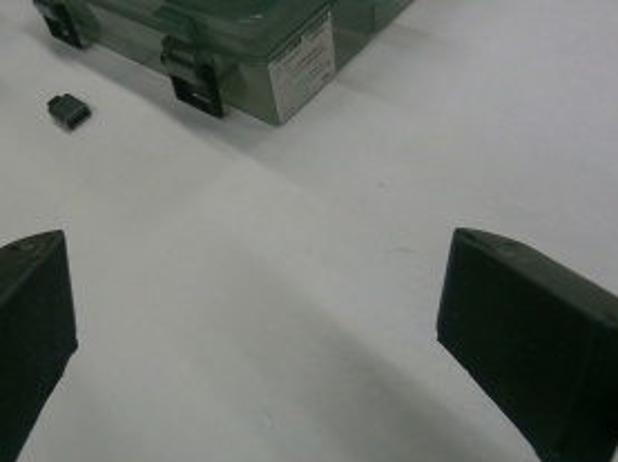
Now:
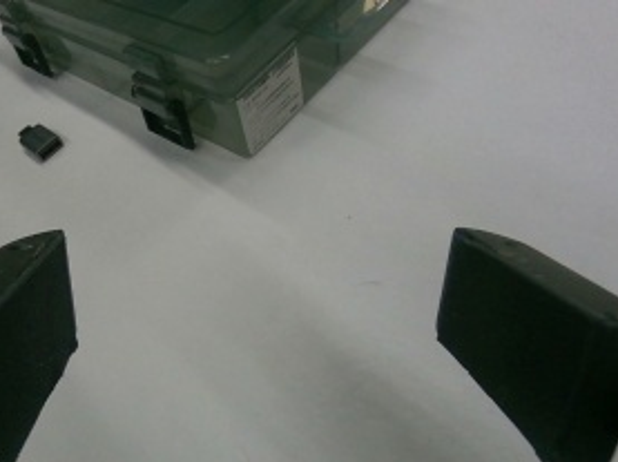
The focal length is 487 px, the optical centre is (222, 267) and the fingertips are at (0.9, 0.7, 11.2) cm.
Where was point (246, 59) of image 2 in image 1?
[279, 19]
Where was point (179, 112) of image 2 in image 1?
[209, 78]
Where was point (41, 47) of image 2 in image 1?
[71, 18]
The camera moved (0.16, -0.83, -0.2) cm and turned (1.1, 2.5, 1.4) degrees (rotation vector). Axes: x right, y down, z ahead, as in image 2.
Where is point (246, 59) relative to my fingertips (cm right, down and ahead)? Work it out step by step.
Same point in image 1: (279, 19)
Lens distortion: small
Corrected for the turn = (279, 19) rotated by (-1.1, -2.5, -1.4) degrees = (251, 31)
Shift in y = 31 − 59 = -28 px
Pixels from centre = 31 − 267 = -236 px
Depth = (focal length × move down − pixels from centre × move ahead) / shift = (487 × (-0.83) − (-236) × (-0.2)) / (-28) = (-404.21 − 47.2) / (-28) = -451.41 / (-28) = 16.1 cm
Right of the camera = (x − centre x) × depth / focal length = (246 − 222) × 16.1 / 487 = 0.8 cm
Down from the camera = (y − centre y) × depth / focal length = (59 − 267) × 16.1 / 487 = -6.9 cm
From the fingertips = (right, down, depth) − fingertips = (0.8, -6.9, 16.1) − (0.9, 0.7, 11.2) = (-0.1, -7.6, 4.9) cm
Is that point where the fingertips would close? no
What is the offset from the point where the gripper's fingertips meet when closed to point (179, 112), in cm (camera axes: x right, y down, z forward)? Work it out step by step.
Same point in image 1: (209, 78)
Lens distortion: small
Corrected for the turn = (209, 78) rotated by (-1.1, -2.5, -1.4) degrees = (183, 89)
Shift in y = 89 − 112 = -23 px
Pixels from centre = 89 − 267 = -178 px
Depth = (focal length × move down − pixels from centre × move ahead) / shift = (487 × (-0.83) − (-178) × (-0.2)) / (-23) = (-404.21 − 35.6) / (-23) = -439.81 / (-23) = 19.1 cm
Right of the camera = (x − centre x) × depth / focal length = (179 − 222) × 19.1 / 487 = -1.7 cm
Down from the camera = (y − centre y) × depth / focal length = (112 − 267) × 19.1 / 487 = -6.1 cm
From the fingertips = (right, down, depth) − fingertips = (-1.7, -6.1, 19.1) − (0.9, 0.7, 11.2) = (-2.6, -6.8, 7.9) cm
Is that point where the fingertips would close? no
